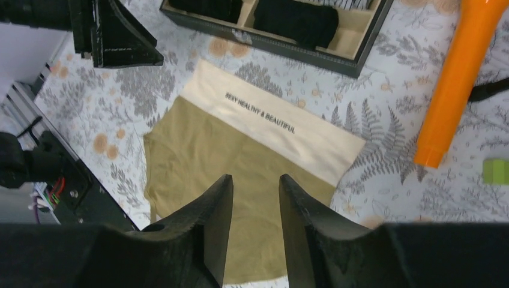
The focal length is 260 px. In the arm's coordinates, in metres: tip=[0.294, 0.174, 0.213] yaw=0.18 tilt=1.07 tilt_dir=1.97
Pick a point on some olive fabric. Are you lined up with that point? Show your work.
Olive fabric: pixel (230, 130)
Going straight down, the gripper lands at: (316, 183)
Offset right in the picture ≈ -0.128 m
Offset up in the picture ≈ 0.082 m
Picture right, in the arm's axes = (cos(yaw), sin(yaw)) = (cos(0.18), sin(0.18)) = (0.984, 0.179)
Picture up, in the arm's axes = (-sin(yaw), cos(yaw)) = (-0.179, 0.984)
Move = offset right × picture right + offset up × picture up = -0.128 × (0.984, 0.179) + 0.082 × (-0.179, 0.984) = (-0.141, 0.058) m
New position = tip + move = (0.294, 0.174) + (-0.141, 0.058) = (0.153, 0.232) m
Length of the move = √((-0.141)² + 0.058²) = 0.152 m
Lined up (within 0.02 m)? 0.152 ≥ 0.02, so no
